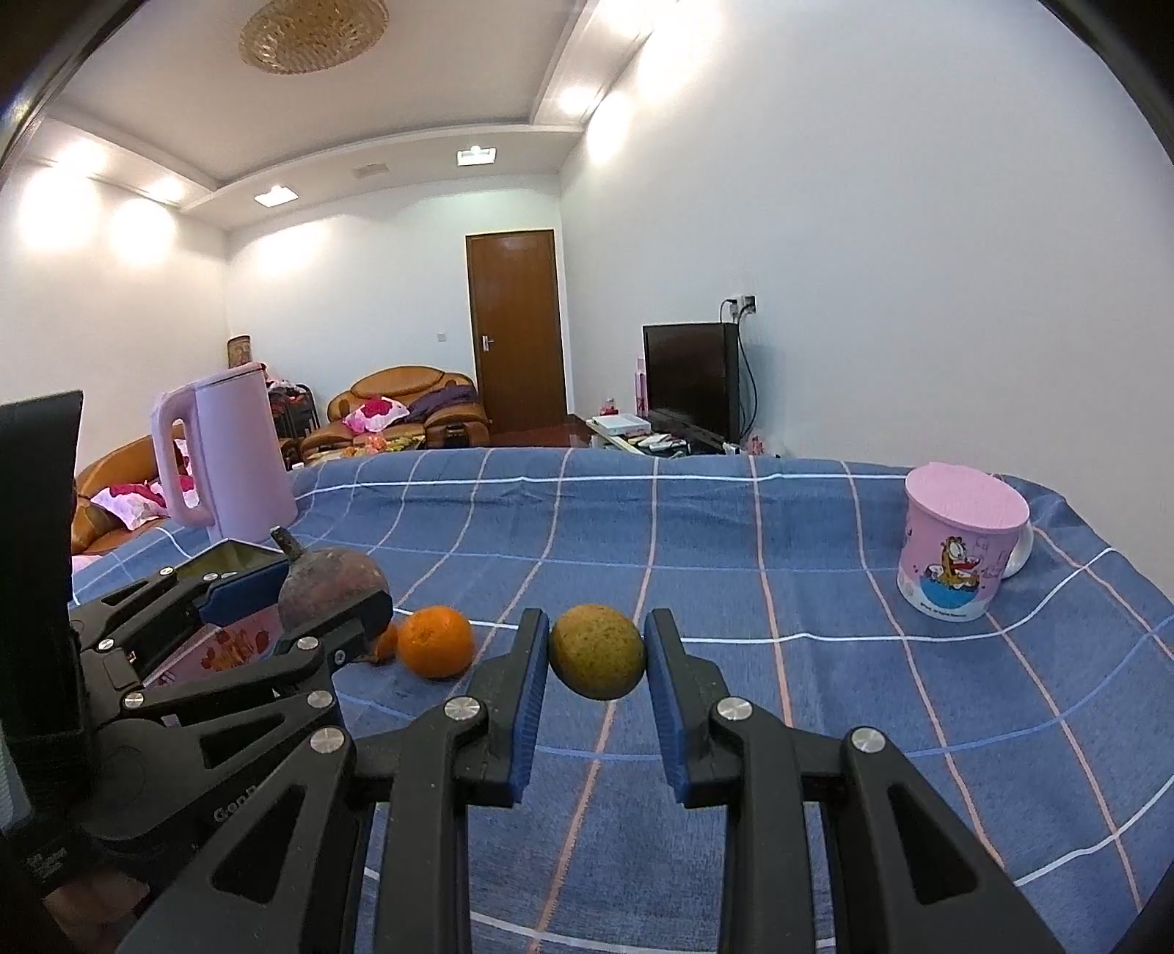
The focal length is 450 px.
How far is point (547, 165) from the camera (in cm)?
350.9
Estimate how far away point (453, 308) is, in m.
3.931
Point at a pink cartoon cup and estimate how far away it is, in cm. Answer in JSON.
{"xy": [958, 547], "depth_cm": 21.6}
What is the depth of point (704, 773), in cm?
6.4
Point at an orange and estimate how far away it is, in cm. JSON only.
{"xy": [437, 641], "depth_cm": 23.5}
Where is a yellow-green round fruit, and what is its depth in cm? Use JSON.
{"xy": [599, 650], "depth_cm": 10.7}
